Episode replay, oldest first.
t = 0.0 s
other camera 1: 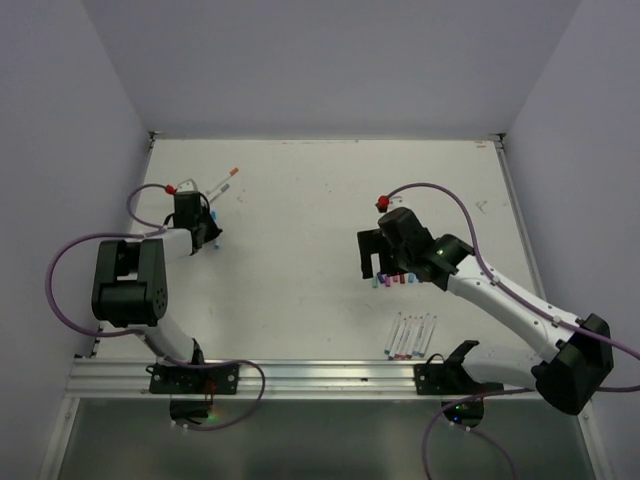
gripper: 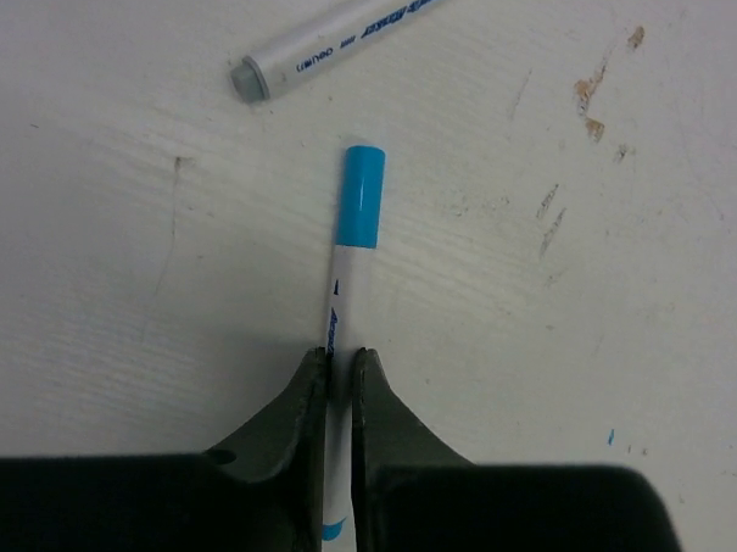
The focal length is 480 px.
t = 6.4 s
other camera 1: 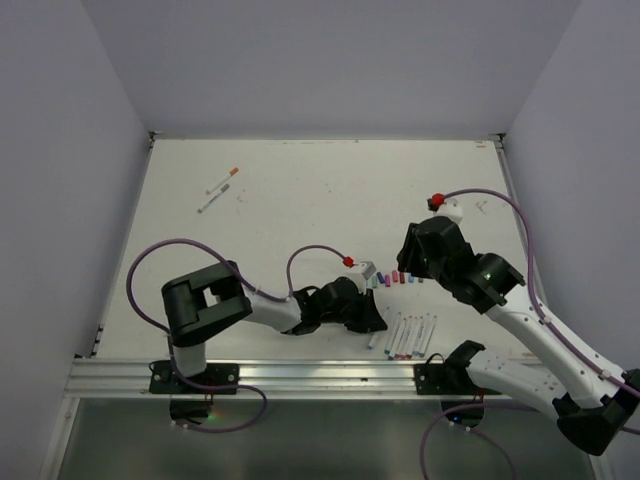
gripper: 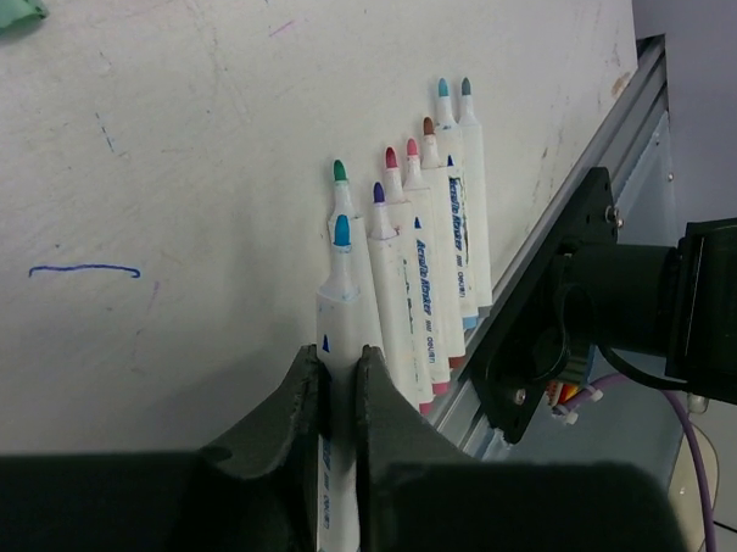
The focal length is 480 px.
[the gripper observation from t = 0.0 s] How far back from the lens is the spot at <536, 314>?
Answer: Approximately 170 millimeters.
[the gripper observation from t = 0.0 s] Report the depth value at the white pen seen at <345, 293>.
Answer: Approximately 148 millimeters.
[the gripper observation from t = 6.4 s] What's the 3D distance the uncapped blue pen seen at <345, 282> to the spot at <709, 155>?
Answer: Approximately 515 millimeters.
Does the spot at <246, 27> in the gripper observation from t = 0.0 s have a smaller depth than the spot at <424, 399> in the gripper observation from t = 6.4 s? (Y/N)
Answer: Y.
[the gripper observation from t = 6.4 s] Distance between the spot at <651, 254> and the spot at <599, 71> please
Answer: Approximately 169 millimeters.
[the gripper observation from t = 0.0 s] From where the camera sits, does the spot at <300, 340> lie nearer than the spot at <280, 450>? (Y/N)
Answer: N.
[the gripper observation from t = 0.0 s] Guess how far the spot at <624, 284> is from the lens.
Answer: Approximately 178 millimeters.
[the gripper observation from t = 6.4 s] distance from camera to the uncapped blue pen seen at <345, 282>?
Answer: Approximately 125 millimeters.
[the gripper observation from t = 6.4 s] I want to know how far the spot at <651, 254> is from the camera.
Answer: Approximately 249 millimeters.
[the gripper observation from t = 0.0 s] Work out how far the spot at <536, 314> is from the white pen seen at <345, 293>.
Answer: Approximately 72 millimeters.
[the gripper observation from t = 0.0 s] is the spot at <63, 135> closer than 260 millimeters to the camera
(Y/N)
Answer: Y.
